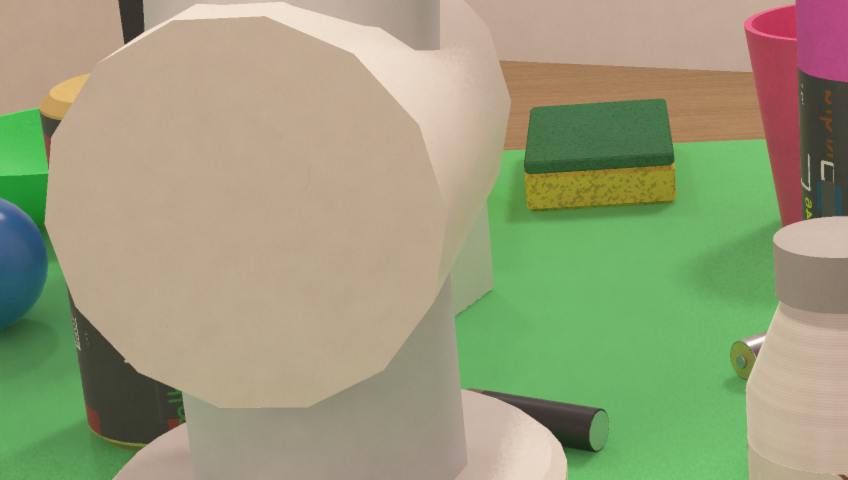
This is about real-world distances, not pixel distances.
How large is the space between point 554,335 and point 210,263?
0.904ft

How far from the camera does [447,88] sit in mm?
485

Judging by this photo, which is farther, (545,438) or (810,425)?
(545,438)

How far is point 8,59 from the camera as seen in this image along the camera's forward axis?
14.270ft

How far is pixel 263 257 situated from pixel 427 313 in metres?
0.06

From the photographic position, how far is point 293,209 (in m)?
0.46

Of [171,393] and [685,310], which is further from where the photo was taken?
[685,310]

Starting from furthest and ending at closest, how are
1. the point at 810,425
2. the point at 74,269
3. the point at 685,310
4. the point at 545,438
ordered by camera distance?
the point at 685,310, the point at 545,438, the point at 74,269, the point at 810,425

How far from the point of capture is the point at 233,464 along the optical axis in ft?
1.67

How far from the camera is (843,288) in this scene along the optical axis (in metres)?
0.42

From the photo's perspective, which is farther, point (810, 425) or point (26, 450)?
point (26, 450)

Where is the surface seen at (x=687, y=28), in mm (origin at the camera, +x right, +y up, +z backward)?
(612, 491, -4466)

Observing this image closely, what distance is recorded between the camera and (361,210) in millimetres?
458

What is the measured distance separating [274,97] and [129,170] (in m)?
0.04

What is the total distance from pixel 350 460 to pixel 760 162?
0.47 meters

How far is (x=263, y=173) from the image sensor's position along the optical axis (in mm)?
460

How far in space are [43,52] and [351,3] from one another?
408.3 cm

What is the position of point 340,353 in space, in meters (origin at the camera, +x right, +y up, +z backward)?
(-0.020, -0.028, -0.471)

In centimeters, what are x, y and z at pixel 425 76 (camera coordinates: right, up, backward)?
(0.0, 4.1, -47.7)

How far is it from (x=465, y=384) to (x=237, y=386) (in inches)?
8.50

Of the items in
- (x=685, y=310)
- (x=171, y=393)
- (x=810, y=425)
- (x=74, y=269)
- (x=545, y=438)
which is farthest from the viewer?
(x=685, y=310)

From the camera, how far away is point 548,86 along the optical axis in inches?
175.57

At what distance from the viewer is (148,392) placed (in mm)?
641
